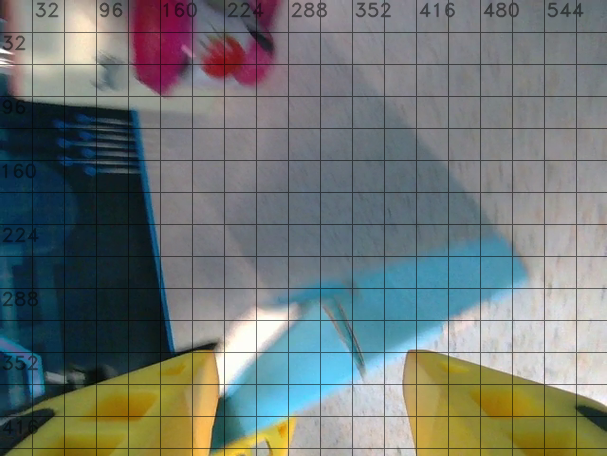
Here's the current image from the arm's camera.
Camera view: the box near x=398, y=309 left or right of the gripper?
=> right
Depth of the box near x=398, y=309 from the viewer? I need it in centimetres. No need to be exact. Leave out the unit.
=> 14
